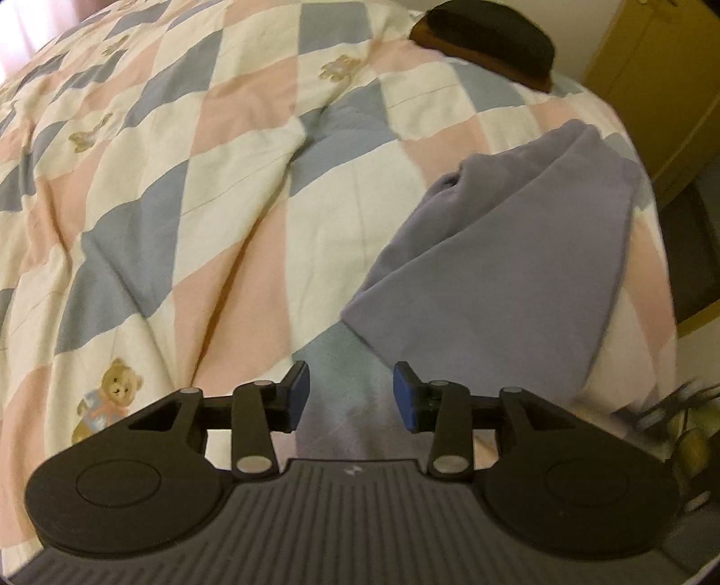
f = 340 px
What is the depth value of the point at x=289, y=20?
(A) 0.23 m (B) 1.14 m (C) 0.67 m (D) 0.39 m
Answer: D
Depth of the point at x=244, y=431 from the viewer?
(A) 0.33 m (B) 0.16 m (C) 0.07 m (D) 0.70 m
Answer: C
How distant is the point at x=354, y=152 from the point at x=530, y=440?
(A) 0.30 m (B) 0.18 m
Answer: A
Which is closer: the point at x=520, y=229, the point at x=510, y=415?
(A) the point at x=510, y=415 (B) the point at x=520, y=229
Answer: A
